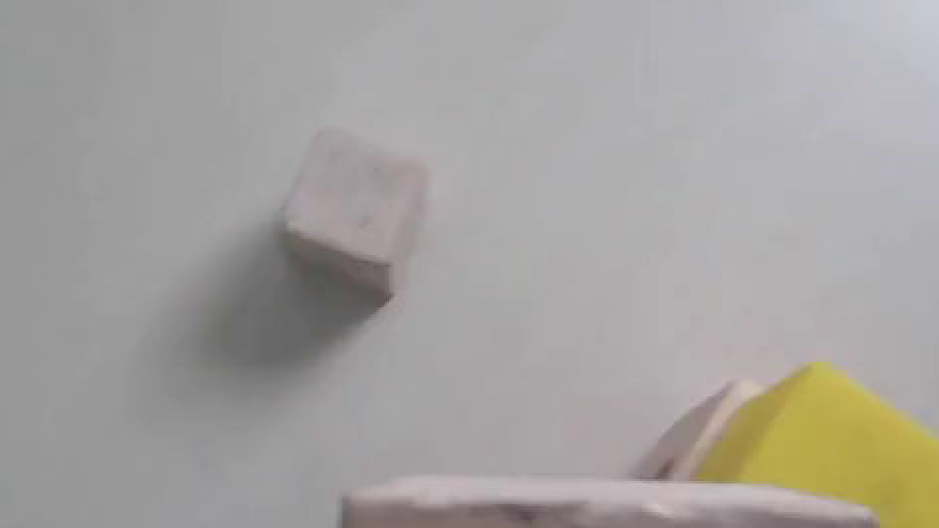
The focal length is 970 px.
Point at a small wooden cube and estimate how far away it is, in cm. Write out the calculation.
Position in the image: (354, 202)
Endpoints: (294, 183), (416, 235)
Size in the image = sqrt((416 - 294)**2 + (235 - 183)**2) = 133 px
Actual size ~ 4.4 cm
Distance = focal length * actual size / size in the image = 970 * 4.4 / 133 = 32.1 cm
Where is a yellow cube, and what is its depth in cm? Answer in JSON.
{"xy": [817, 432], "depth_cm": 24.1}
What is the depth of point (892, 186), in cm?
41.4
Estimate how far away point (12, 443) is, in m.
0.34
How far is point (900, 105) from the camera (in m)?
0.42
